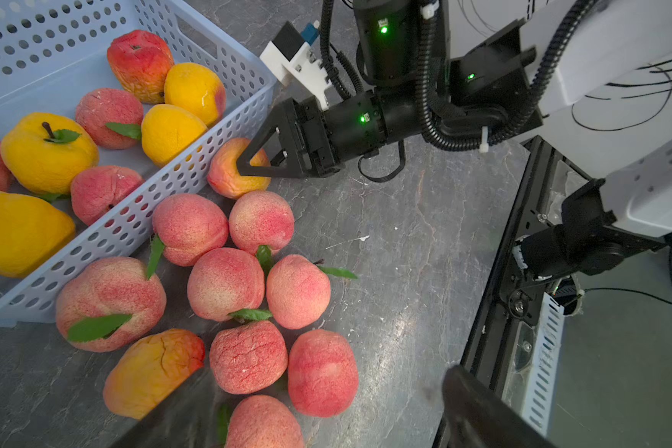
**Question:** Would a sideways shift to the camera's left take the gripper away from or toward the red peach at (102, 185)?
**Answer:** Toward.

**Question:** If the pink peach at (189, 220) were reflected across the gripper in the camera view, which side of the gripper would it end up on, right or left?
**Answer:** Right.

